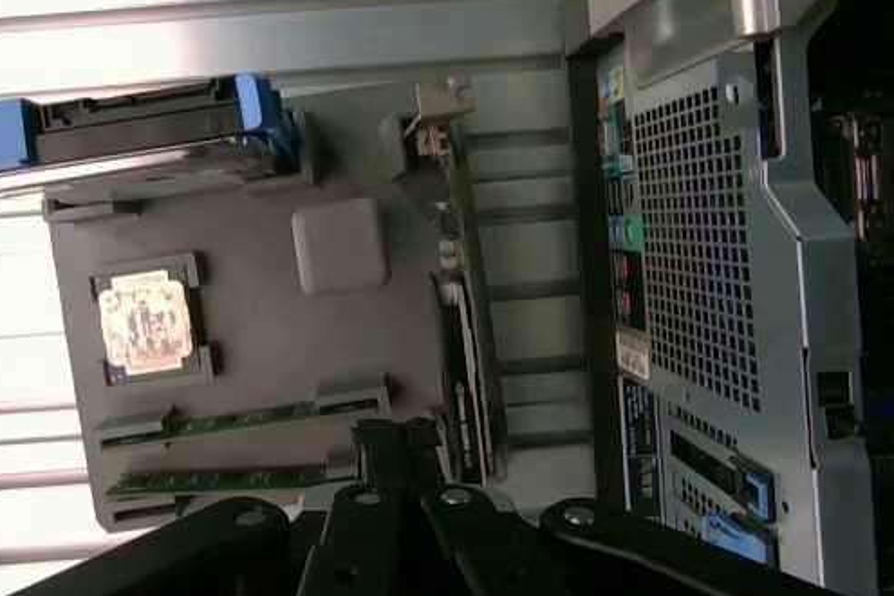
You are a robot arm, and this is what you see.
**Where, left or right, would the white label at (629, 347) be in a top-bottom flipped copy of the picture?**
Right.

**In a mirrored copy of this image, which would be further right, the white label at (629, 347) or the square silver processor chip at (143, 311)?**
The square silver processor chip.

